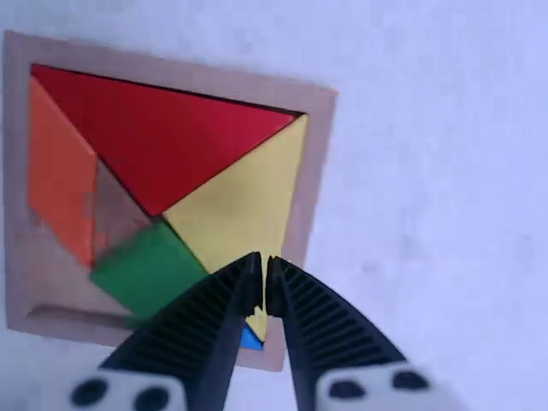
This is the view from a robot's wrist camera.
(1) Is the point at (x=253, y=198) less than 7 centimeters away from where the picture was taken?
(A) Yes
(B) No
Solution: (B)
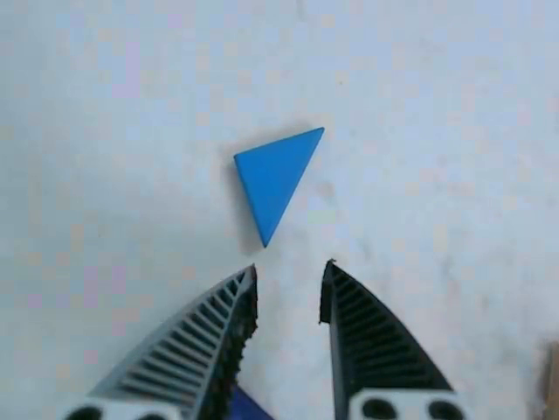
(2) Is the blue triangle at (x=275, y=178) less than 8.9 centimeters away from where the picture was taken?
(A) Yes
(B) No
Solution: (B)
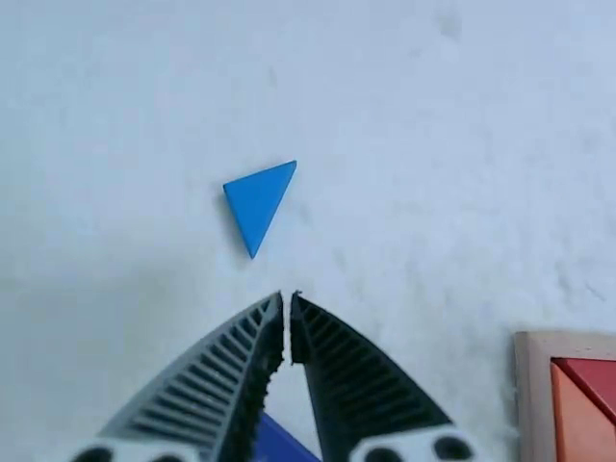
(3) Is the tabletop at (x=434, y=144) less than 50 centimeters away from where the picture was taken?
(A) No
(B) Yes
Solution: (B)
